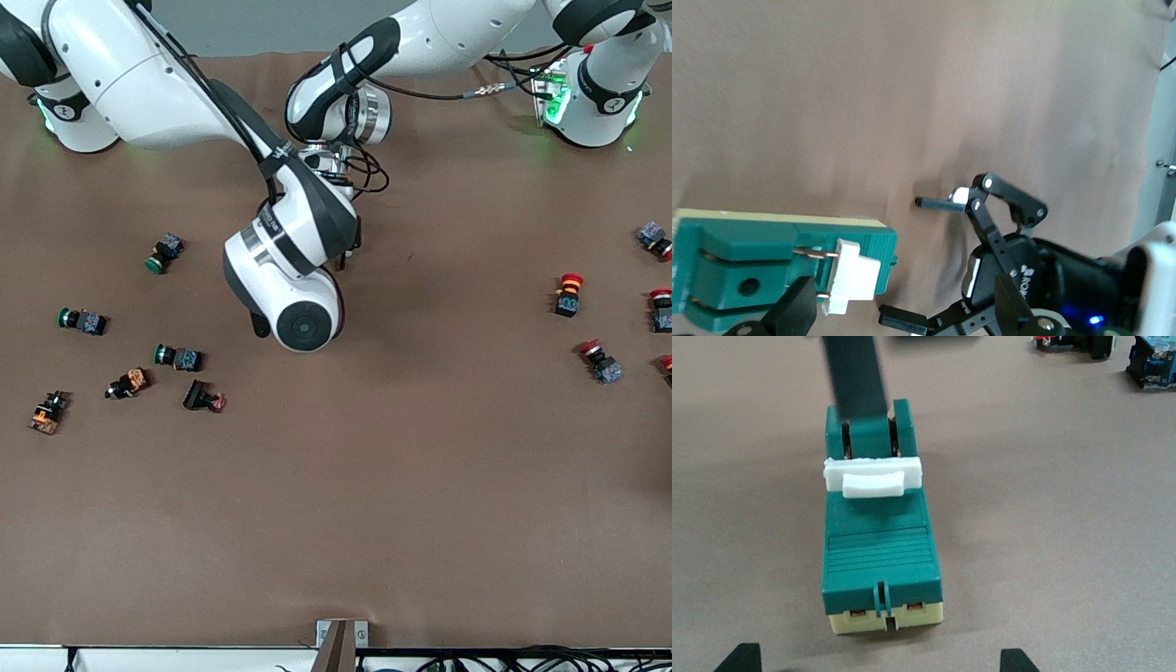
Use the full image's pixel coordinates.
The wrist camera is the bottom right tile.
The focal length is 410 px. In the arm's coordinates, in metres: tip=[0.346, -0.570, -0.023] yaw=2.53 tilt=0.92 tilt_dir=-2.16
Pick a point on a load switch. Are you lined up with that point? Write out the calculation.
Load switch: at (879, 557)
Spot straight below the gripper: (882, 667)
Gap right in the picture ≈ 0.001 m
Gap up in the picture ≈ 0.023 m
Picture right, in the arm's axes = (cos(yaw), sin(yaw)) = (cos(2.53), sin(2.53)) = (-0.819, 0.574)
Picture up, in the arm's axes = (-sin(yaw), cos(yaw)) = (-0.574, -0.819)
Move = gap right · picture right + gap up · picture up = 0.001 · (-0.819, 0.574) + 0.023 · (-0.574, -0.819) = (-0.014, -0.018) m
New position = tip + move = (0.346, -0.570) + (-0.014, -0.018) = (0.332, -0.588) m
Length of the move = √((-0.014)² + (-0.018)²) = 0.023 m
Lined up (within 0.02 m)? 0.023 ≥ 0.02, so no
